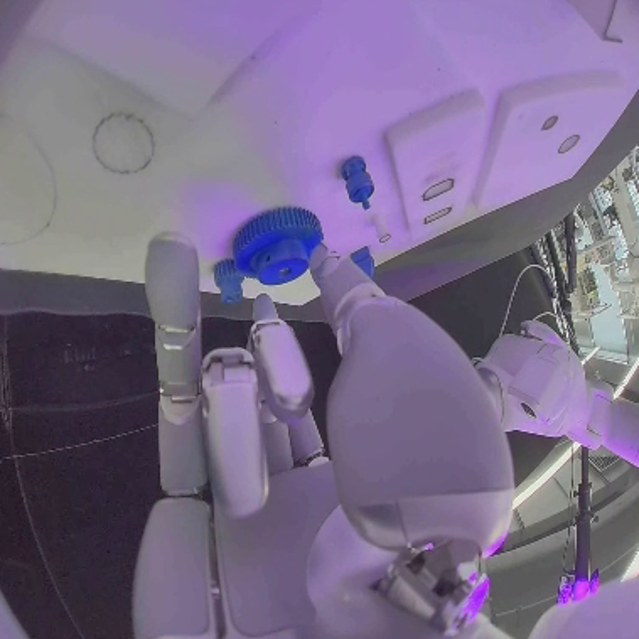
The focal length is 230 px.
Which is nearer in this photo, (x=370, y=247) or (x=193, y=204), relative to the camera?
(x=193, y=204)

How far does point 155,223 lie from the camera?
0.093 m

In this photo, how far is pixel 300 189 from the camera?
0.373 ft

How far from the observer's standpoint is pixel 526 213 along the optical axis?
0.220 meters

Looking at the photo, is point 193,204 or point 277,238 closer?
point 193,204

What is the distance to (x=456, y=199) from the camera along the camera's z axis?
0.147 meters

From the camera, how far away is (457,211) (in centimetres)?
16.7

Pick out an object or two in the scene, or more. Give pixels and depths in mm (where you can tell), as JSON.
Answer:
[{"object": "small blue peg", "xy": [356, 179], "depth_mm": 102}, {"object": "gear", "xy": [279, 245], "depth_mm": 129}, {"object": "board", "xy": [137, 44]}]

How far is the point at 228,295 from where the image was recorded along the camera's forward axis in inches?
5.94

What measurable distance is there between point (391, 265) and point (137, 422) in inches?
26.69

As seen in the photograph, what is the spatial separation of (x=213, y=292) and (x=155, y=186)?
0.119 m

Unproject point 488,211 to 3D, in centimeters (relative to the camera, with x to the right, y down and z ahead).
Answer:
(17.8, -9.4, 19.2)

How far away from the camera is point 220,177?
0.088 m

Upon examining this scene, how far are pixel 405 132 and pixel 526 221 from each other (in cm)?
33.7

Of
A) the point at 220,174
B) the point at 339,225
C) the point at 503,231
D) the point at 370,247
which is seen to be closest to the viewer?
the point at 220,174

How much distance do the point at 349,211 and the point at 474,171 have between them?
0.301 ft

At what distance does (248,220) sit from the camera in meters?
0.121

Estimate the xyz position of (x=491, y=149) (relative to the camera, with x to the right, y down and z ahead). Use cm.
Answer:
(10.4, -8.6, 10.1)
